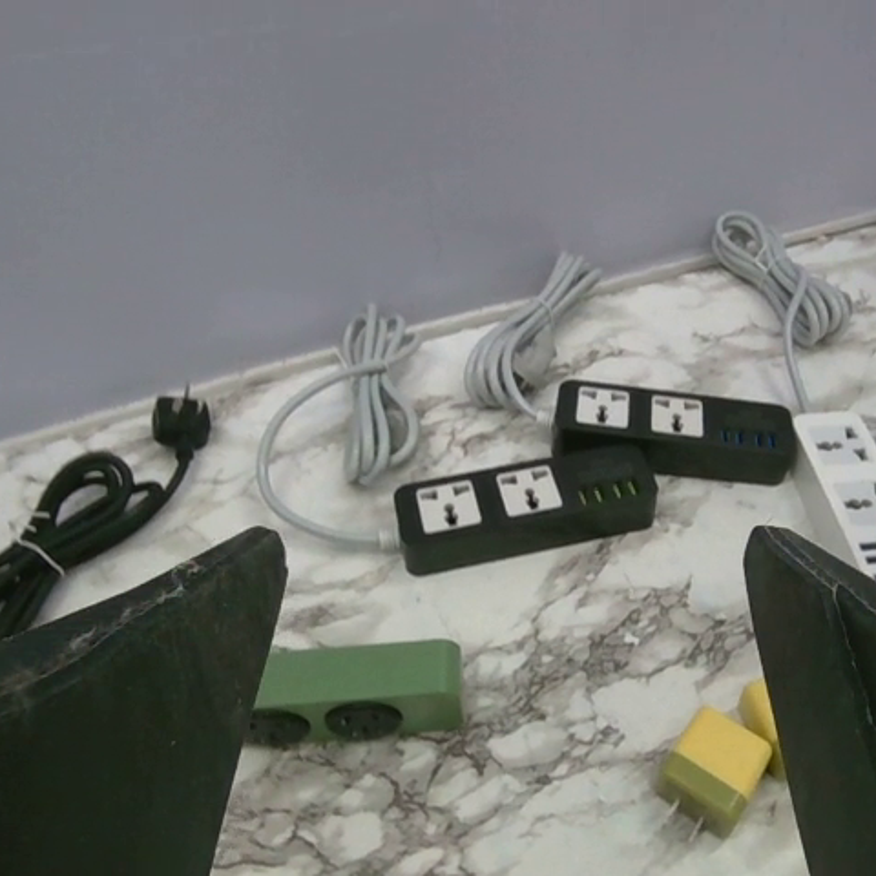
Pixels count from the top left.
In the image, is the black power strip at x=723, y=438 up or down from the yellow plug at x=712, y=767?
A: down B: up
B
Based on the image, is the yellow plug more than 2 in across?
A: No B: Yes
A
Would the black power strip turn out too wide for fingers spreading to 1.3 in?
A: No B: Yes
B
